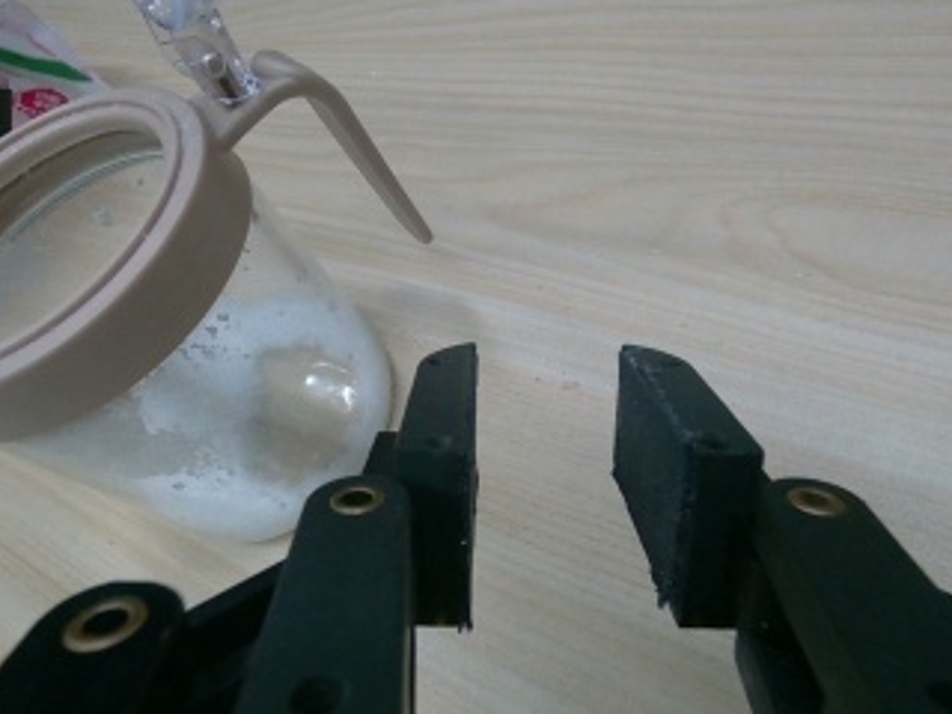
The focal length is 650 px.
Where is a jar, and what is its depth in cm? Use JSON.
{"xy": [114, 331], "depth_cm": 10.8}
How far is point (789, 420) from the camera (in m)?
0.157
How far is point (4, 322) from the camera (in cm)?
13.5
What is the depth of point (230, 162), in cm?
13.0
